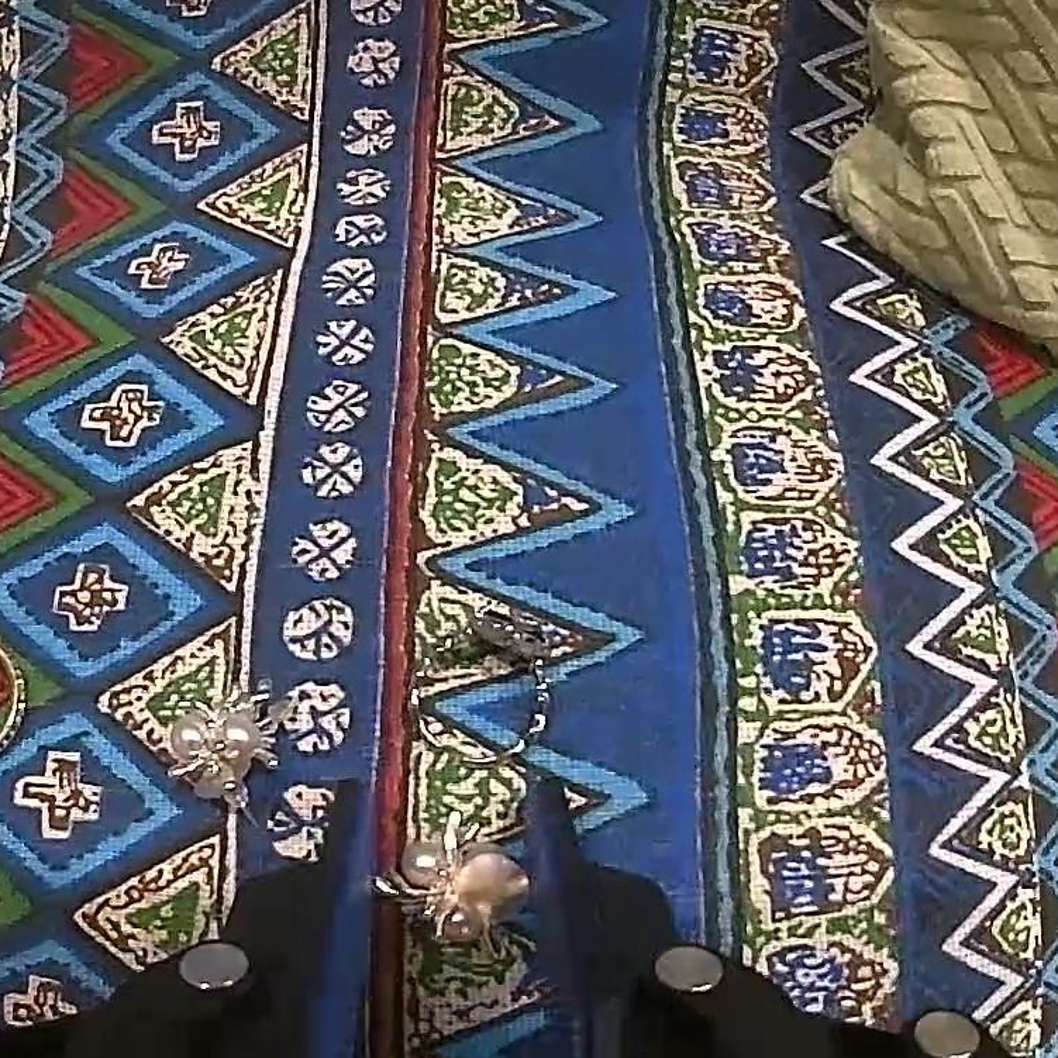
width (the silver pearl brooch @ x=465, y=886) (m) = 0.02
larger camera distance the silver pearl brooch @ x=465, y=886 or the cloth @ x=168, y=173 = cloth
